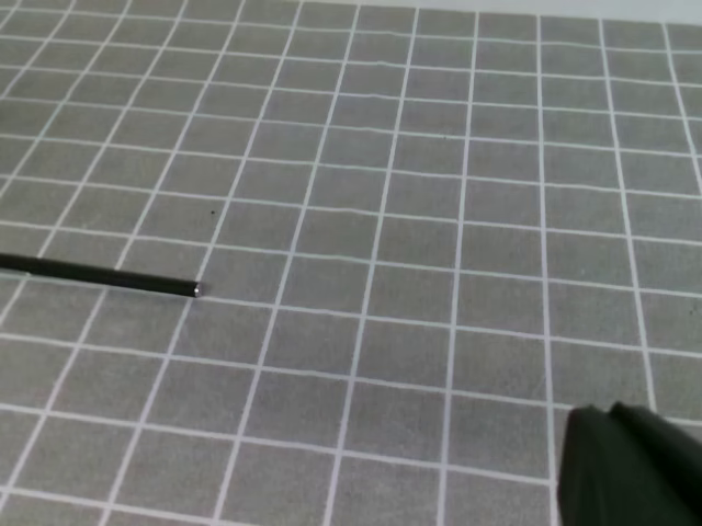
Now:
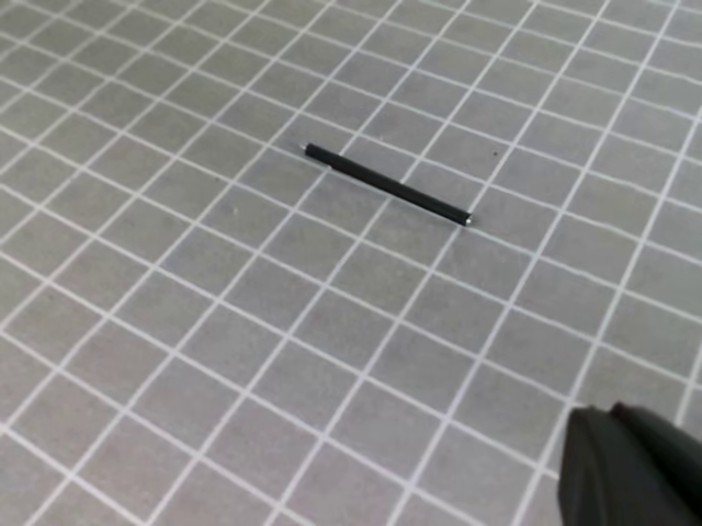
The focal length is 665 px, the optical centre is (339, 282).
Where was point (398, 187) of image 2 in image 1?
[114, 275]
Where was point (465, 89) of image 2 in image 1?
[168, 154]
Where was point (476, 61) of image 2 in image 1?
[173, 124]
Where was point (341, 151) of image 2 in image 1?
[40, 253]
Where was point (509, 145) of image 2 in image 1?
[225, 200]
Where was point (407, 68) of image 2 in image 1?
[100, 146]
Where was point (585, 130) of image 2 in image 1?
[296, 168]
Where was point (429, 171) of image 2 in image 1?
[145, 248]
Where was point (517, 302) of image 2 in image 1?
[266, 363]
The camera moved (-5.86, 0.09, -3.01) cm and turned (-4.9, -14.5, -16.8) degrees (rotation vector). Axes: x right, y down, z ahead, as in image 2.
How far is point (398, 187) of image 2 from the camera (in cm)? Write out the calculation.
In image 1: (114, 275)
Lens distortion: small
With the camera's turn undone = (114, 275) rotated by (4.9, 14.5, 16.8) degrees = (306, 182)
Disparity in x = 306 - 398 = -92 px
Pixels from centre = 306 - 339 = -33 px
Depth = (focal length × move right - pixels from centre × move ahead) / disparity = (665 × (-5.86) - (-33) × (-3.01)) / (-92) = (-3896.9 - 99.33) / (-92) = -3996.23 / (-92) = 43.4 cm
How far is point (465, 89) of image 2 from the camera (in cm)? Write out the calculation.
In image 1: (168, 154)
Lens distortion: small
With the camera's turn undone = (168, 154) rotated by (4.9, 14.5, 16.8) degrees = (388, 79)
Disparity in x = 388 - 465 = -77 px
Pixels from centre = 388 - 339 = 49 px
Depth = (focal length × move right - pixels from centre × move ahead) / disparity = (665 × (-5.86) - 49 × (-3.01)) / (-77) = (-3896.9 - (-147.49)) / (-77) = -3749.41 / (-77) = 48.7 cm
